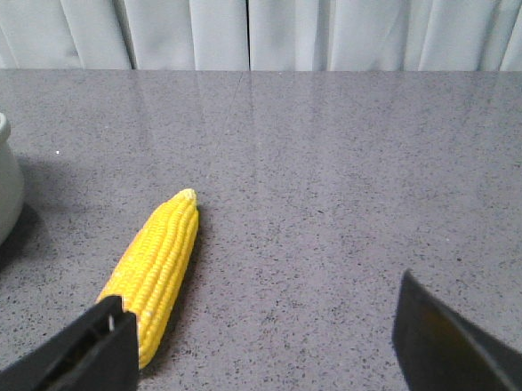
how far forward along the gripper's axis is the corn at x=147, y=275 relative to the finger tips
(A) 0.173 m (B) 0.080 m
(A) 0.173 m
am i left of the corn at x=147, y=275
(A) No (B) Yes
(A) No
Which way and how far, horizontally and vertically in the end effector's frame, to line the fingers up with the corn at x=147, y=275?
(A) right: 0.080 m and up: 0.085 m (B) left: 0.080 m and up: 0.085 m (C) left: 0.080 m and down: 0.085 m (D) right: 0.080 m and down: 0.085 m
(C) left: 0.080 m and down: 0.085 m
